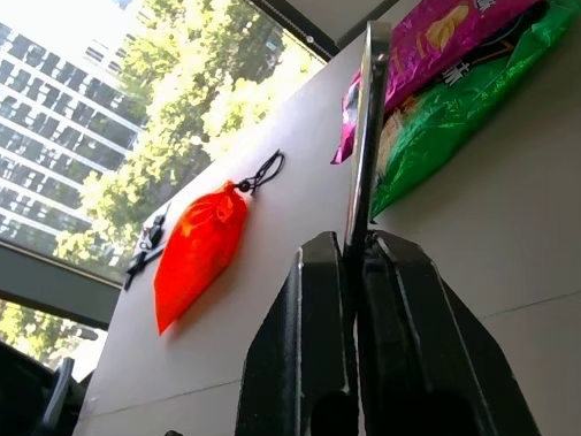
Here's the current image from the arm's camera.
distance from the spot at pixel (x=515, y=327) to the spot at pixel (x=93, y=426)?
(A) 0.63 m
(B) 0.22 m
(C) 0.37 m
A
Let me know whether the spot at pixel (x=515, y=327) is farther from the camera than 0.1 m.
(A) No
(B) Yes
B
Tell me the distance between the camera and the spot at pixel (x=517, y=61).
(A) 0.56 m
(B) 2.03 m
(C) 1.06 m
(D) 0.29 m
D
